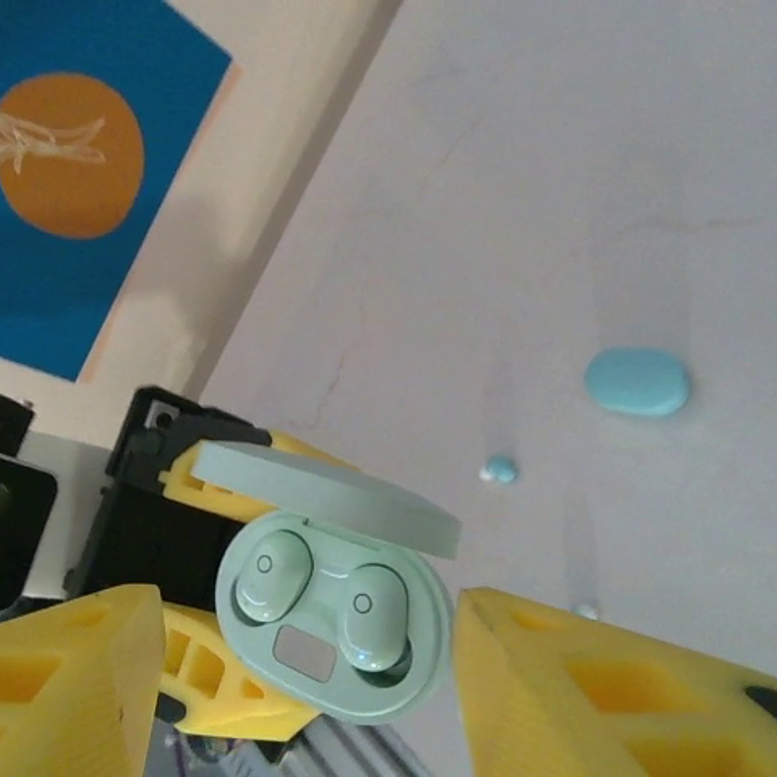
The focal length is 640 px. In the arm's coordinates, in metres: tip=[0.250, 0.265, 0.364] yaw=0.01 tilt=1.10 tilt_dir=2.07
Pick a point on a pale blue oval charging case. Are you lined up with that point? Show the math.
Pale blue oval charging case: pixel (355, 518)
Where the gripper would land if it went straight down: (768, 670)
Gap right in the picture ≈ -0.001 m
Gap up in the picture ≈ 0.017 m
Picture right, in the arm's axes = (cos(yaw), sin(yaw)) = (cos(0.01), sin(0.01)) = (1.000, 0.010)
Picture up, in the arm's axes = (-sin(yaw), cos(yaw)) = (-0.010, 1.000)
Move = gap right * picture right + gap up * picture up = -0.001 * (1.000, 0.010) + 0.017 * (-0.010, 1.000) = (-0.001, 0.017) m
Target = tip + move = (0.250, 0.265) + (-0.001, 0.017) = (0.249, 0.282) m
Length of the move = sqrt((-0.001)^2 + 0.017^2) = 0.017 m
Lined up (within 0.02 m)? 0.017 < 0.02, so yes
